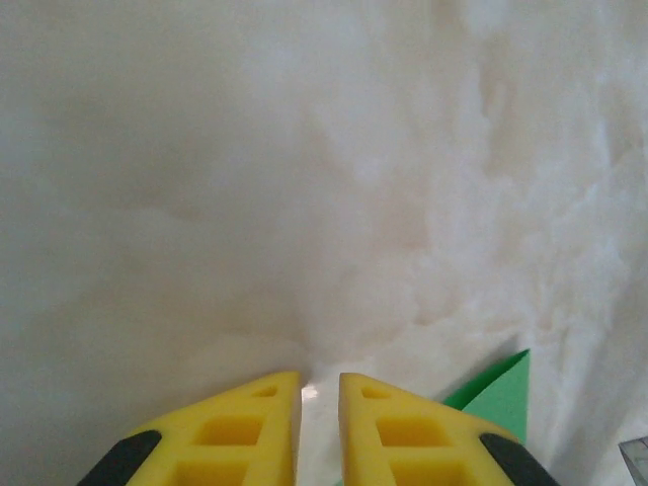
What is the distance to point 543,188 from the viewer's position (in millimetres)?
142

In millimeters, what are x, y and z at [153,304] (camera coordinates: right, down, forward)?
(-30, 11, 74)

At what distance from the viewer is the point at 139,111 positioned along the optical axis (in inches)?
2.61

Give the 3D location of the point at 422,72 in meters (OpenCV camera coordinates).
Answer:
(0.026, -0.044, 0.099)

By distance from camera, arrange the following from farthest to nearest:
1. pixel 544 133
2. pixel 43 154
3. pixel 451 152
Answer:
pixel 544 133
pixel 451 152
pixel 43 154

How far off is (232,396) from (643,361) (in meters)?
0.285

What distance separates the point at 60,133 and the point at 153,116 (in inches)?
0.56

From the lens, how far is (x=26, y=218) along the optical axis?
0.198 ft

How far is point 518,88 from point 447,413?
0.337 feet

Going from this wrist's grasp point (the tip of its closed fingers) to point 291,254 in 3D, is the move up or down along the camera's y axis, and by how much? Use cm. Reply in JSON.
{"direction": "up", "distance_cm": 3.2}

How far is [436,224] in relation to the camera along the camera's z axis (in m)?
0.114

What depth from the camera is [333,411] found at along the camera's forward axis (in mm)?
105

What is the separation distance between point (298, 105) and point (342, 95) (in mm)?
12

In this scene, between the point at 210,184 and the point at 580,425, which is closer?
the point at 210,184

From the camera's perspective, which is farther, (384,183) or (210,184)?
(384,183)

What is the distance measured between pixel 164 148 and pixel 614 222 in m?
0.199

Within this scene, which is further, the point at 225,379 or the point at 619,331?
the point at 619,331

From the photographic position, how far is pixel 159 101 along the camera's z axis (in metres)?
0.068

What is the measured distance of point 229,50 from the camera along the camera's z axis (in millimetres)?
72

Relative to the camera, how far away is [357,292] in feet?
0.333

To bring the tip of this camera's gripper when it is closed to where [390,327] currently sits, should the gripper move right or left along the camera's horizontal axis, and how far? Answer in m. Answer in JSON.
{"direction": "right", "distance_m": 0.019}

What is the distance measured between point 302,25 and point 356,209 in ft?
0.135

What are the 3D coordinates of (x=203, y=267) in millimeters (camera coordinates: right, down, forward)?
(-22, 4, 78)

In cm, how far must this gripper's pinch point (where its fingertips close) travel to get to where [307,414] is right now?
1.1

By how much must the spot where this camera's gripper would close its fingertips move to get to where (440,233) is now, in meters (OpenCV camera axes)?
(0.035, -0.038, 0.021)

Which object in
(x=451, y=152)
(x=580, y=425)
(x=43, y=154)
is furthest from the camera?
(x=580, y=425)

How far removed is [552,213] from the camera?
0.149 metres
